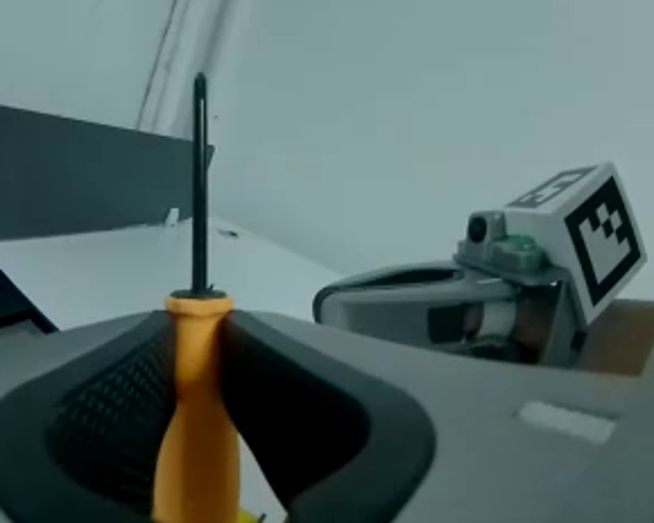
- Assess if the screwdriver @ (x=195, y=438) is at a larger distance from the camera than the point at (x=247, y=130).
- no
- How far is the point at (x=53, y=98) from where the picture was taken? I need it in centimetres.
- ~47.2 centimeters
- farther from camera: the point at (x=130, y=114) or the point at (x=444, y=232)?
- the point at (x=444, y=232)
- Say the depth of the point at (x=315, y=91). I need it in centimetres.
- ~96.9 centimeters
- Give me the range from the camera to the point at (x=299, y=103). I need it in centimetres.
- ~98.4 centimeters
